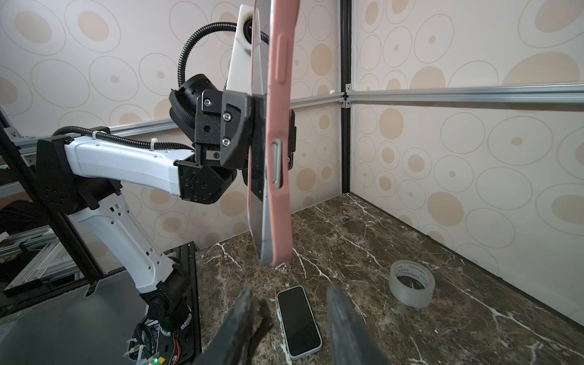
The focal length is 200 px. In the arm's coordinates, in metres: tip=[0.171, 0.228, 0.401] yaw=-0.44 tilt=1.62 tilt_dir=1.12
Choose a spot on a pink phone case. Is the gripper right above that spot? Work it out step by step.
Pink phone case: at (283, 236)
Where the gripper would land: below the image
Offset right in the image ≈ -0.001 m
Offset up in the image ≈ 0.014 m
Image right, in the arm's axes = (cos(yaw), sin(yaw)) = (cos(-0.44), sin(-0.44)) = (0.905, -0.426)
Image up, in the arm's axes = (-sin(yaw), cos(yaw)) = (0.426, 0.905)
Move = offset right × image right + offset up × image up = -0.001 × (0.905, -0.426) + 0.014 × (0.426, 0.905) = (0.005, 0.013) m
New position = tip + move = (0.171, 0.228) + (0.005, 0.013) = (0.176, 0.241) m
Distance to move = √(0.005² + 0.013²) = 0.014 m
Lined up (within 0.02 m)? 0.014 < 0.02, so yes
